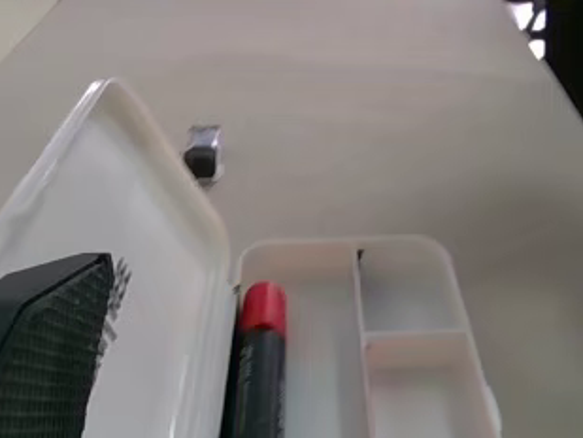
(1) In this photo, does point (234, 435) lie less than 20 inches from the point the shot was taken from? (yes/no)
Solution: Yes
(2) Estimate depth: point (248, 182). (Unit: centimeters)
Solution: 38.6 centimeters.
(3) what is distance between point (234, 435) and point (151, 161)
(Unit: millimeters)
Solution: It's about 103 millimeters.
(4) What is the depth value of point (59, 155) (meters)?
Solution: Its depth is about 0.219 meters.
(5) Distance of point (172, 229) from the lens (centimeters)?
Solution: 27.1 centimeters or so.
